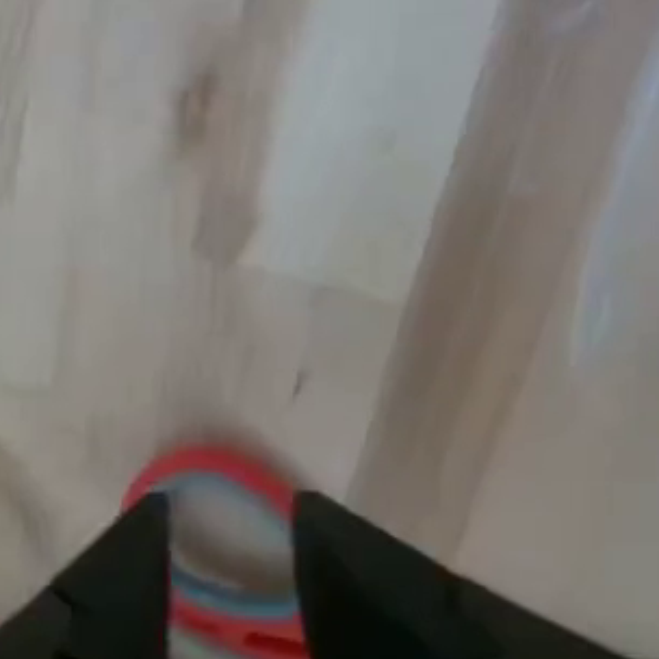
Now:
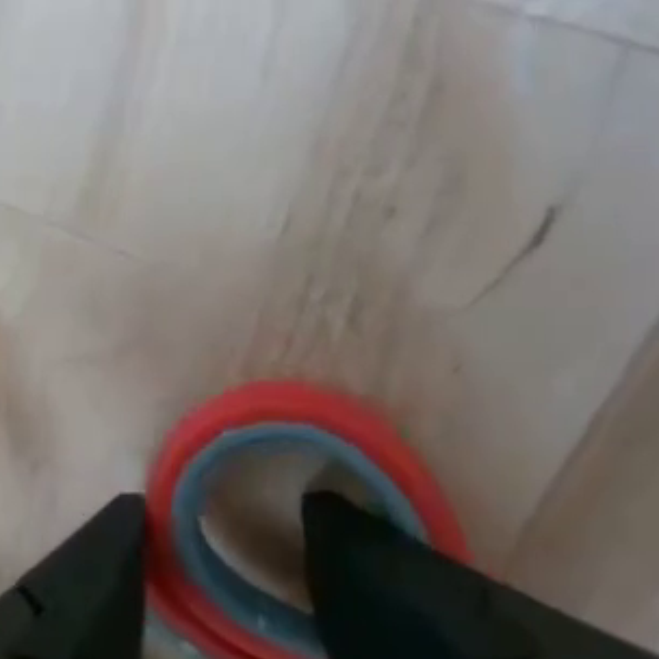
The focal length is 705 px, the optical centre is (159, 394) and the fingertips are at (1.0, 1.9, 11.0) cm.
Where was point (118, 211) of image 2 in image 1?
[74, 378]
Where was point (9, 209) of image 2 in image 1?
[14, 387]
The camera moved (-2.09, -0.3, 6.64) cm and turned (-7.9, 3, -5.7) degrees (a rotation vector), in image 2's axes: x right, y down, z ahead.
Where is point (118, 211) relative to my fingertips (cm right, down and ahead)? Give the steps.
Match in image 1: (74, 378)
Lens distortion: small
With the camera's turn undone = (74, 378) rotated by (7.9, -3, 5.7) degrees = (42, 269)
Disparity in x = 42 - 118 = -76 px
Pixels from centre = 42 - 159 = -117 px
Depth = (focal length · move right - pixels from centre · move ahead) / disparity = (705 · (-2.09) - (-117) · 6.64) / (-76) = (-1473.45 - (-776.88)) / (-76) = -696.57 / (-76) = 9.2 cm
Right of the camera = (x - centre x) · depth / focal length = (118 - 159) · 9.2 / 705 = -0.5 cm
Down from the camera = (y - centre y) · depth / focal length = (211 - 394) · 9.2 / 705 = -2.4 cm
From the fingertips = (right, down, depth) - fingertips = (-0.5, -2.4, 9.2) - (1.0, 1.9, 11.0) = (-1.5, -4.3, -1.8) cm
Between the fingers? no
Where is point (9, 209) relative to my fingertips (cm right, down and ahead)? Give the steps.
Match in image 1: (14, 387)
Lens distortion: small
With the camera's turn undone = (14, 387) rotated by (7.9, -3, 5.7) degrees = (-21, 272)
Disparity in y = 272 - 209 = 63 px
Pixels from centre = 272 - 394 = -122 px
Depth = (focal length · move down - pixels from centre · move ahead) / disparity = (705 · (-0.3) - (-122) · 6.64) / 63 = (-211.5 - (-810.08)) / 63 = 598.58 / 63 = 9.5 cm
Right of the camera = (x - centre x) · depth / focal length = (9 - 159) · 9.5 / 705 = -2.0 cm
Down from the camera = (y - centre y) · depth / focal length = (209 - 394) · 9.5 / 705 = -2.5 cm
From the fingertips = (right, down, depth) - fingertips = (-2.0, -2.5, 9.5) - (1.0, 1.9, 11.0) = (-3.0, -4.4, -1.5) cm
Between the fingers? no
